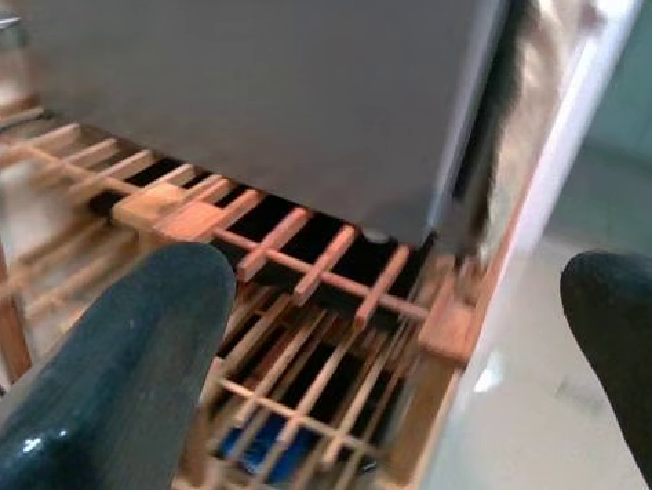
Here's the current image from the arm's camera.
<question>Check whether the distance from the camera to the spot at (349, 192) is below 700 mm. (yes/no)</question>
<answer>Yes.</answer>
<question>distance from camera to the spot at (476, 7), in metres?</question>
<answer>0.326 m.</answer>
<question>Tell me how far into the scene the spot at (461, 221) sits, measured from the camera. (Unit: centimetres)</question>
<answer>40.0 cm.</answer>
